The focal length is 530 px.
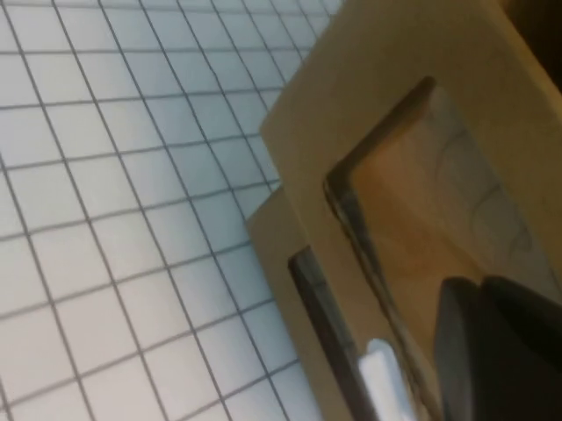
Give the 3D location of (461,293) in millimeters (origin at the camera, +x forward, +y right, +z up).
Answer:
(101, 35, -15)

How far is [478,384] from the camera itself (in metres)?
0.061

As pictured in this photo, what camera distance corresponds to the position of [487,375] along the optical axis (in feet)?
0.211

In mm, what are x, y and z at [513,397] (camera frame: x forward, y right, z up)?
(55, 25, -19)

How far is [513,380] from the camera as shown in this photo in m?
0.063

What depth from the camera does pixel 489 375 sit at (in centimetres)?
6.4

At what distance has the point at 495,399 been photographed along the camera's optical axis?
0.180 ft

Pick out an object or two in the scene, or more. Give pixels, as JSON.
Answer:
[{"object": "box", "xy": [394, 87]}]

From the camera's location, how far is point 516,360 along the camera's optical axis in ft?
0.231

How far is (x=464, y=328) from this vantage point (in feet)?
0.280

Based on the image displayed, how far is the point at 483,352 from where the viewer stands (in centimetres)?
7.4
